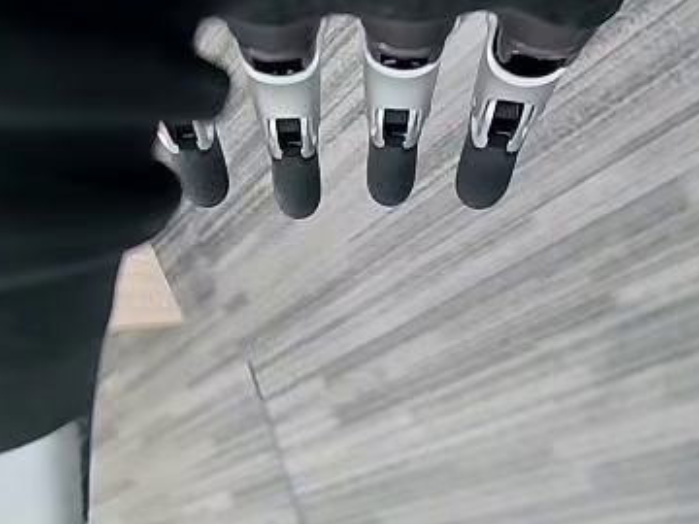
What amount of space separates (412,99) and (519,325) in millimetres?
585

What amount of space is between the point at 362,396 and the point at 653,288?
388 mm

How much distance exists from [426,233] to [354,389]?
0.24 meters

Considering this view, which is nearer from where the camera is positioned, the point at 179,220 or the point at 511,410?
the point at 511,410

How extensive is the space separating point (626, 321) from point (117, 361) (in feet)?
3.37

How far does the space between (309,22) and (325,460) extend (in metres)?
0.88

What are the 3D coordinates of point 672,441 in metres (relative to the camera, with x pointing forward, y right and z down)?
(0.618, 0.312, 0.177)

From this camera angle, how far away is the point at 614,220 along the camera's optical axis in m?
0.64

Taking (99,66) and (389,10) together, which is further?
(389,10)

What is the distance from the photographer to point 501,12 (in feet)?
0.31

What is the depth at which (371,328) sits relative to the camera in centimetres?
83.6

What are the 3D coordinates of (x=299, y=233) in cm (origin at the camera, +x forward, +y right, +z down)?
(91.7, -7.5, -4.1)

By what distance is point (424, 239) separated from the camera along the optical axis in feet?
2.56

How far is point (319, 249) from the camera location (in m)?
0.89

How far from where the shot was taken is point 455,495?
2.517 feet

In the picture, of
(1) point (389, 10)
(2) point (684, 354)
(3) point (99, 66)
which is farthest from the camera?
(2) point (684, 354)

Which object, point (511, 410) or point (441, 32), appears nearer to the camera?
point (441, 32)

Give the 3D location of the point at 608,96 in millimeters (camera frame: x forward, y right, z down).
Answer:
(644, 245, -155)

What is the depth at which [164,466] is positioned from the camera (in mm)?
1181

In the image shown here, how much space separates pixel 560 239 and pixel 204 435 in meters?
0.72

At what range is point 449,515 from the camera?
0.77 meters

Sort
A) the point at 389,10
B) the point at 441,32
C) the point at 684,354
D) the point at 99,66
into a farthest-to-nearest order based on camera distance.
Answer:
the point at 684,354
the point at 441,32
the point at 389,10
the point at 99,66

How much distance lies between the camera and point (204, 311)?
3.522 feet
